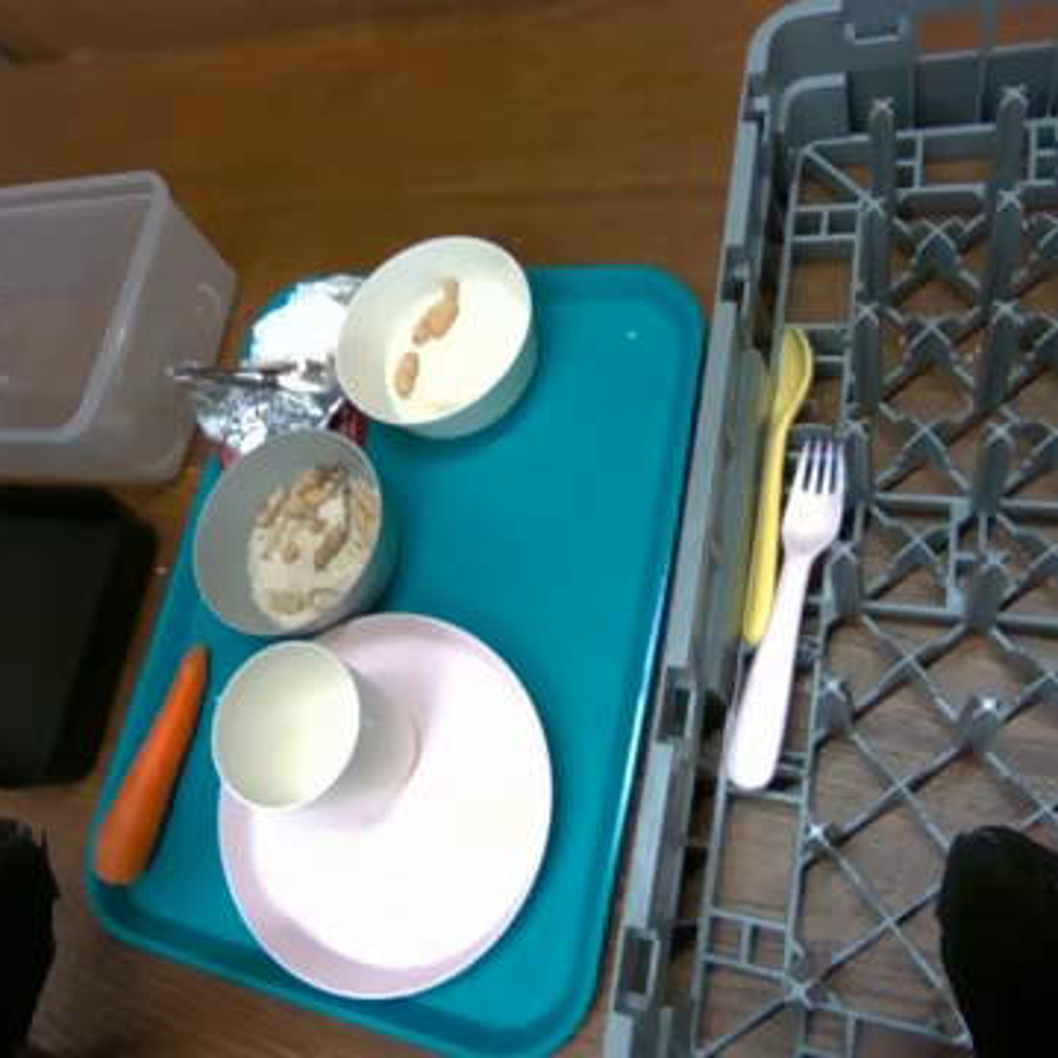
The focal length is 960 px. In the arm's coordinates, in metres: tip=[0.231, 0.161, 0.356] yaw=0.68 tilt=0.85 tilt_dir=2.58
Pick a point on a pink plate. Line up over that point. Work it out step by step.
Pink plate: at (380, 894)
Where the gripper would land: (786, 882)
Error right in the image ~ -0.197 m
Error up in the image ~ -0.007 m
Image right, in the arm's axes = (cos(yaw), sin(yaw)) = (cos(0.68), sin(0.68)) = (0.778, 0.629)
Image up, in the arm's axes = (-sin(yaw), cos(yaw)) = (-0.629, 0.778)
Move = error right * image right + error up * image up = -0.197 * (0.778, 0.629) + (-0.007) * (-0.629, 0.778) = (-0.149, -0.129) m
Target = tip + move = (0.231, 0.161) + (-0.149, -0.129) = (0.082, 0.032) m
Length of the move = sqrt((-0.149)**2 + (-0.129)**2) = 0.197 m
Lined up already (within 0.02 m)? 0.197 >= 0.02, so no
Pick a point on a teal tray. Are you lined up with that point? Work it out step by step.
Teal tray: at (539, 501)
Where the gripper would land: (786, 882)
Error right in the image ~ -0.112 m
Error up in the image ~ 0.195 m
Image right, in the arm's axes = (cos(yaw), sin(yaw)) = (cos(0.68), sin(0.68)) = (0.778, 0.629)
Image up, in the arm's axes = (-sin(yaw), cos(yaw)) = (-0.629, 0.778)
Move = error right * image right + error up * image up = -0.112 * (0.778, 0.629) + 0.195 * (-0.629, 0.778) = (-0.210, 0.081) m
Target = tip + move = (0.231, 0.161) + (-0.210, 0.081) = (0.021, 0.242) m
Length of the move = sqrt((-0.210)**2 + 0.081**2) = 0.225 m
Lined up (within 0.02 m)? 0.225 >= 0.02, so no
